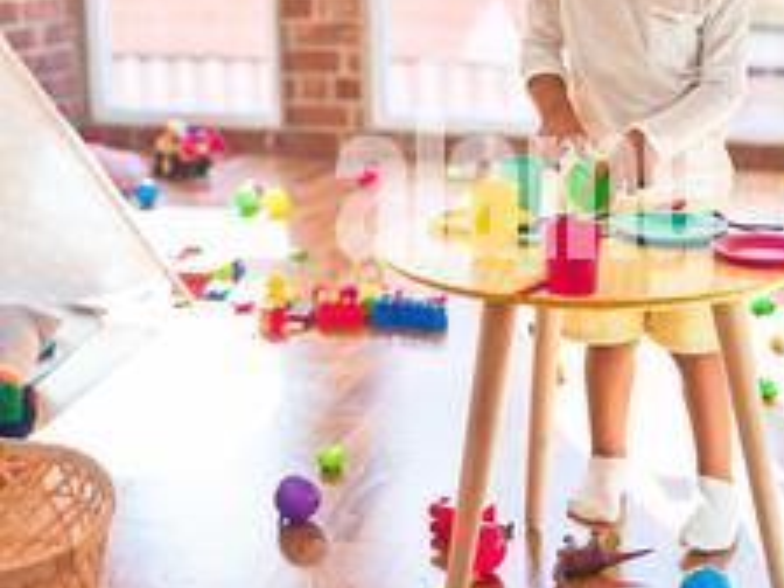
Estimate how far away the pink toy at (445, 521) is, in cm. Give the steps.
Opposite edges: (430, 536), (494, 505)
Real span ≈ 9.1 cm
Apparent span = √((494 − 430)² + (536 − 505)²) = 71 px
Focal length ≈ 1540 px
Distance from the camera = focal length × real span ÷ apparent span = 1540 × 9.1 ÷ 71 = 197.4 cm
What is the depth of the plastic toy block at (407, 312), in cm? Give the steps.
Opposite edges: (366, 311), (448, 317)
Real span ≈ 15.9 cm
Apparent span = √((448 − 366)² + (317 − 311)²) = 82 px
Distance from the camera = focal length × real span ÷ apparent span = 1540 × 15.9 ÷ 82 = 298.6 cm
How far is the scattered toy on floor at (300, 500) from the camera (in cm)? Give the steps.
Opposite edges: (297, 473), (297, 527)
Real span ≈ 7.1 cm
Apparent span = 527 − 473 = 54 px
Distance from the camera = focal length × real span ÷ apparent span = 1540 × 7.1 ÷ 54 = 202.5 cm
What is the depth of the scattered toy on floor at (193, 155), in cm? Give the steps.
Opposite edges: (151, 150), (226, 150)
Real span ≈ 21.5 cm
Apparent span = 226 − 151 = 75 px
Distance from the camera = focal length × real span ÷ apparent span = 1540 × 21.5 ÷ 75 = 441.5 cm
